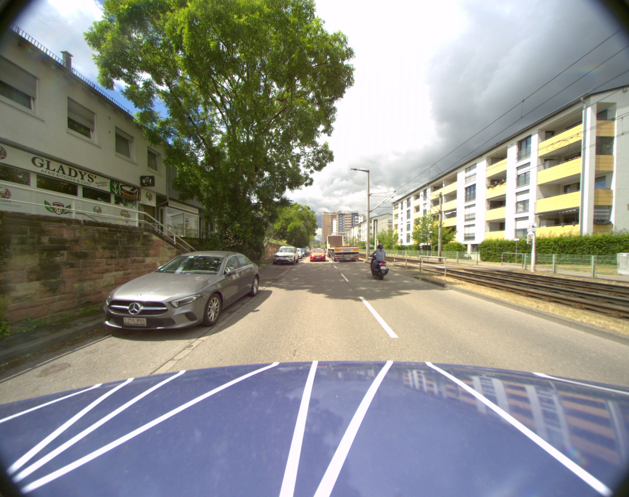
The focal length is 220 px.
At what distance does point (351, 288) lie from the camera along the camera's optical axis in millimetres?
8293

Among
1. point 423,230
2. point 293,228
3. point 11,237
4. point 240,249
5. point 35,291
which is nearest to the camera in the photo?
point 11,237

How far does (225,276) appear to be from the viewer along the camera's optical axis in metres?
5.02

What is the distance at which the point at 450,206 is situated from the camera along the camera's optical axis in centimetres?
3565

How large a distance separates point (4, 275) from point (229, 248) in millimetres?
8603

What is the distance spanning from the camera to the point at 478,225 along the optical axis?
2922 cm

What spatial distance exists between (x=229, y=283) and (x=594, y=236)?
22.4 m

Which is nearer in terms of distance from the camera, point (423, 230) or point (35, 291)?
point (35, 291)

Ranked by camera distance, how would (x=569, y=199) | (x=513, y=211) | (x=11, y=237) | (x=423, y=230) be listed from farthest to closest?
1. (x=423, y=230)
2. (x=513, y=211)
3. (x=569, y=199)
4. (x=11, y=237)

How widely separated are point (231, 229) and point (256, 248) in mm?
2627

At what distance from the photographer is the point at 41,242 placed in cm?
381

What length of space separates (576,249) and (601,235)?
160 cm

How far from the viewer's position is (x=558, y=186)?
845 inches

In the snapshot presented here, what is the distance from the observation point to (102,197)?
10.6m

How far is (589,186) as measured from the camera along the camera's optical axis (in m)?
17.5

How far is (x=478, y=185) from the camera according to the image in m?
29.3

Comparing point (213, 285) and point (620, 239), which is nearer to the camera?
point (213, 285)

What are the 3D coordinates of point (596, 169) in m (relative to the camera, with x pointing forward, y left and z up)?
(17.53, -22.29, 6.41)

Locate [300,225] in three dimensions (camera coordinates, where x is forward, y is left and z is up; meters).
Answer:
(39.33, 2.75, 4.60)

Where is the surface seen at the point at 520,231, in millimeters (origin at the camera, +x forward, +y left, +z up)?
(23390, -21727, 2045)

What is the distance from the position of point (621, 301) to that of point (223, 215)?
16317 mm

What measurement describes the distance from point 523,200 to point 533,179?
238cm

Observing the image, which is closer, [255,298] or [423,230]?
[255,298]
